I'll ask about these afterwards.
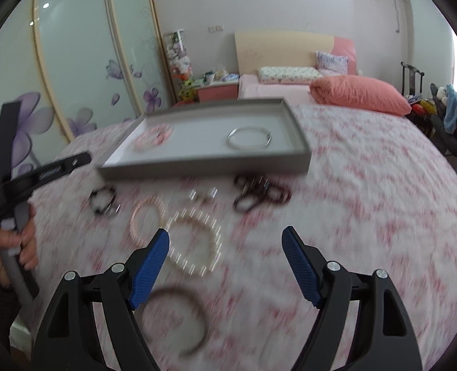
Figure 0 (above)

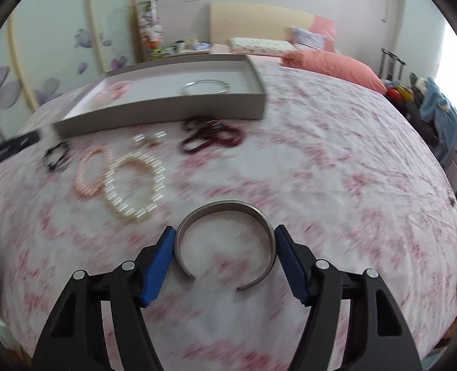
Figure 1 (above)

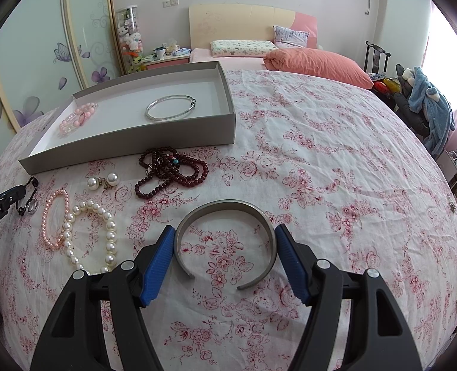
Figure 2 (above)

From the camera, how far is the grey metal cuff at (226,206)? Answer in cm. 13.4 centimeters
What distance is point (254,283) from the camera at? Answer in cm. 10.1 centimeters
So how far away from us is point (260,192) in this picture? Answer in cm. 14.5 centimeters
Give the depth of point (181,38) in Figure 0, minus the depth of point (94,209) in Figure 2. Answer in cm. 139.2 centimeters
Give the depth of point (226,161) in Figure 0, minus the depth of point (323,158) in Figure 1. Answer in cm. 4.2 centimeters
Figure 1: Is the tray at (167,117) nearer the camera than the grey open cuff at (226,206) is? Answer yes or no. No
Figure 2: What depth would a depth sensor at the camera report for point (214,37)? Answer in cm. 150.9 centimeters
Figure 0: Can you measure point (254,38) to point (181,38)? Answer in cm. 81.9 centimeters
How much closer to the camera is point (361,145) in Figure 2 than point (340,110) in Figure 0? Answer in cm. 16.6 centimeters
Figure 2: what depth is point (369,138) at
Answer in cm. 19.9 centimeters
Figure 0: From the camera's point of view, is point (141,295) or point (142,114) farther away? Point (142,114)
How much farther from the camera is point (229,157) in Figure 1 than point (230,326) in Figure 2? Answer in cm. 8.2 centimeters
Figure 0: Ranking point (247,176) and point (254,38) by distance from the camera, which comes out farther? Point (254,38)
